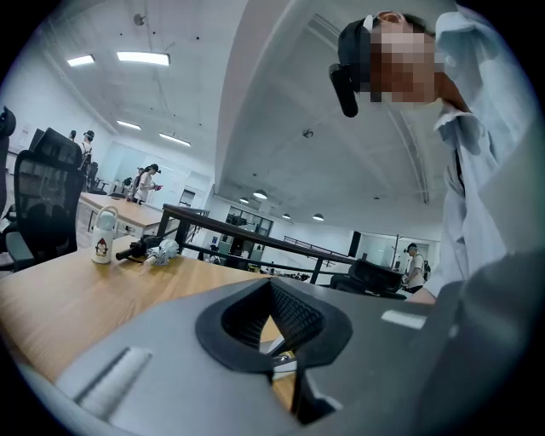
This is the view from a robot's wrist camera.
**Is the point seen at column 153, row 249 nearer the camera than pixel column 266, row 94, or is it the reverse?**
point seen at column 153, row 249

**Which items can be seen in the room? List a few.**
Desks, office chairs, a bottle, ceiling lights, people

**Has pixel column 248, row 132 got more than 100cm of space between it and the camera? Yes or no?**
Yes

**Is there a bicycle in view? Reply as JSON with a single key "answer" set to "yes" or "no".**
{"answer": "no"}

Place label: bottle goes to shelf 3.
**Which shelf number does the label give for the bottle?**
Shelf 3

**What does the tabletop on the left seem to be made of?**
It seems to be made of light-coloured wood.

**How far would I have to move to get from pixel column 248, row 132 to the point seen at column 153, row 249 in a straight line in centimetres? Number only.**
387

